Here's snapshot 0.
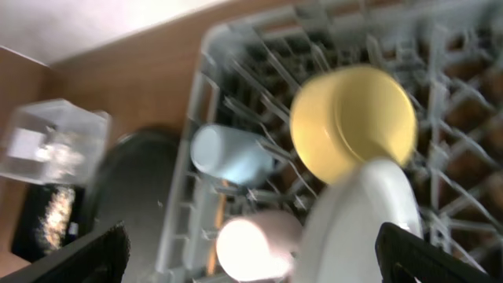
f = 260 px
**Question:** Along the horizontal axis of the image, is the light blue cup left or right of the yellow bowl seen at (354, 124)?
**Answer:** left

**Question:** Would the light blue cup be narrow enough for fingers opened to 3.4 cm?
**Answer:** no

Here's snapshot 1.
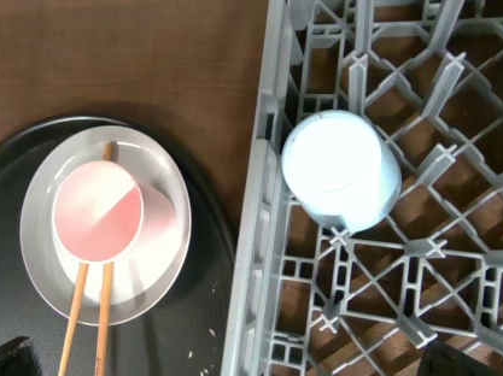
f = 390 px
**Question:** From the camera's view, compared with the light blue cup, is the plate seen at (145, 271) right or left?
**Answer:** left

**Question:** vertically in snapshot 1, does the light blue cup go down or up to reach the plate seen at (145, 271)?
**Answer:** down

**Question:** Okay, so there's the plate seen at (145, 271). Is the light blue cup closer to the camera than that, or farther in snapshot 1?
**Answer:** closer

